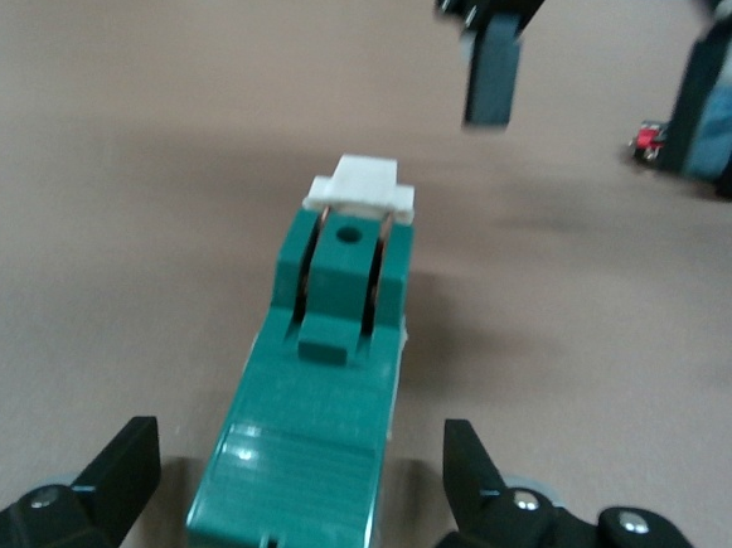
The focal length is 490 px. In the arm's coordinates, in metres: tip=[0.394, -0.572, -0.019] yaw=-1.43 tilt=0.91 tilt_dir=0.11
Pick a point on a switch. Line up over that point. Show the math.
Switch: at (323, 384)
Spot straight below the gripper: (302, 447)
Error right in the picture ~ 0.007 m
Error up in the picture ~ 0.000 m
Picture right, in the arm's axes = (cos(yaw), sin(yaw)) = (cos(-1.43), sin(-1.43)) = (0.140, -0.990)
Picture up, in the arm's axes = (-sin(yaw), cos(yaw)) = (0.990, 0.140)
Move = error right * picture right + error up * picture up = 0.007 * (0.140, -0.990) + 0.000 * (0.990, 0.140) = (0.001, -0.007) m
Goal = tip + move = (0.394, -0.572) + (0.001, -0.007) = (0.395, -0.579) m
Distance to move = sqrt(0.001**2 + (-0.007)**2) = 0.007 m
Lined up to begin with (within 0.02 m)? 0.007 < 0.02, so yes
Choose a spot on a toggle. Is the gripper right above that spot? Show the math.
Toggle: at (363, 187)
Spot straight below the gripper: (302, 447)
Error right in the picture ~ 0.021 m
Error up in the picture ~ 0.073 m
Picture right, in the arm's axes = (cos(yaw), sin(yaw)) = (cos(-1.43), sin(-1.43)) = (0.140, -0.990)
Picture up, in the arm's axes = (-sin(yaw), cos(yaw)) = (0.990, 0.140)
Move = error right * picture right + error up * picture up = 0.021 * (0.140, -0.990) + 0.073 * (0.990, 0.140) = (0.075, -0.011) m
Goal = tip + move = (0.394, -0.572) + (0.075, -0.011) = (0.469, -0.583) m
Distance to move = sqrt(0.075**2 + (-0.011)**2) = 0.076 m
Lined up (within 0.02 m)? 0.076 >= 0.02, so no
